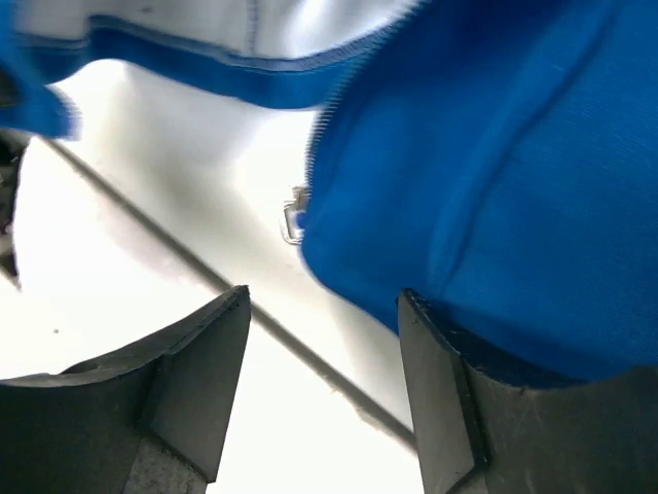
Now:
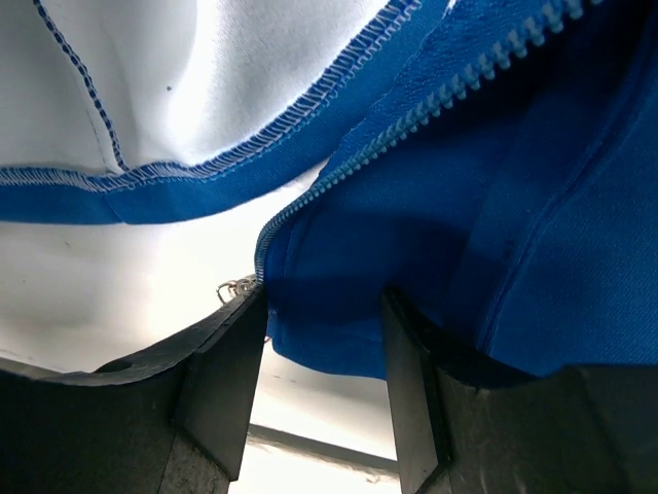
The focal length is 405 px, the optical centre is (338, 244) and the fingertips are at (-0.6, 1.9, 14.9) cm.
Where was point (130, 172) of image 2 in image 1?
[254, 57]
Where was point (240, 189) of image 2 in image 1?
[320, 91]
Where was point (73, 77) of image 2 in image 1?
out of view
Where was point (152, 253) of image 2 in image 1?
[254, 132]
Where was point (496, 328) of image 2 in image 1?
[466, 257]
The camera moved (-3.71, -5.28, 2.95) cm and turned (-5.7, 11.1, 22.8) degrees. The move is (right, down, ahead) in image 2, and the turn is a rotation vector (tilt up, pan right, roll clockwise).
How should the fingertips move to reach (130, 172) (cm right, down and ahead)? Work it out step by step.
Match in image 1: (254, 57)
Lens distortion: small
Corrected for the turn = (254, 57) rotated by (5.7, -11.1, -22.8) degrees = (77, 60)
Parallax in y = 60 − 172 = -112 px
Pixels from centre = 60 − 244 = -184 px
Depth = (focal length × move down − pixels from centre × move ahead) / parallax = (405 × (-5.28) − (-184) × 2.95) / (-112) = (-2138.4 − (-542.8)) / (-112) = -1595.6 / (-112) = 14.2 cm
Right of the camera = (x − centre x) × depth / focal length = (130 − 338) × 14.2 / 405 = -7.3 cm
Down from the camera = (y − centre y) × depth / focal length = (172 − 244) × 14.2 / 405 = -2.5 cm
Offset = (right, down, depth) − fingertips = (-7.3, -2.5, 14.2) − (-0.6, 1.9, 14.9) = (-6.7, -4.4, -0.7) cm
Between the fingers? no
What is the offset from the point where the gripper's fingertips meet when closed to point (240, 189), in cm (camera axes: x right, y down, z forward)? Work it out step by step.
Match in image 1: (320, 91)
Lens distortion: small
Corrected for the turn = (320, 91) rotated by (5.7, -11.1, -22.8) degrees = (167, 73)
Parallax in y = 73 − 189 = -116 px
Pixels from centre = 73 − 244 = -171 px
Depth = (focal length × move down − pixels from centre × move ahead) / parallax = (405 × (-5.28) − (-171) × 2.95) / (-116) = (-2138.4 − (-504.45)) / (-116) = -1633.95 / (-116) = 14.1 cm
Right of the camera = (x − centre x) × depth / focal length = (240 − 338) × 14.1 / 405 = -3.4 cm
Down from the camera = (y − centre y) × depth / focal length = (189 − 244) × 14.1 / 405 = -1.9 cm
Offset = (right, down, depth) − fingertips = (-3.4, -1.9, 14.1) − (-0.6, 1.9, 14.9) = (-2.8, -3.8, -0.8) cm
Between the fingers? no
